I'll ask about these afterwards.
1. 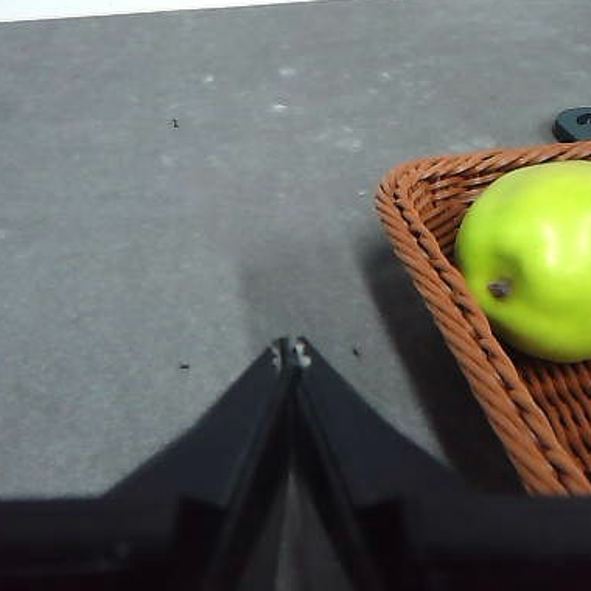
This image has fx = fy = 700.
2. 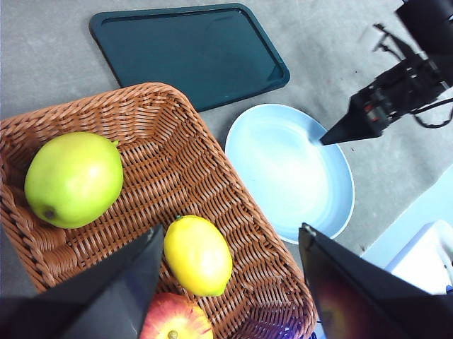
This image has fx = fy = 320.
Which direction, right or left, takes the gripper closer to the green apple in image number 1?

right

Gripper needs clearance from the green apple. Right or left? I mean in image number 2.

right

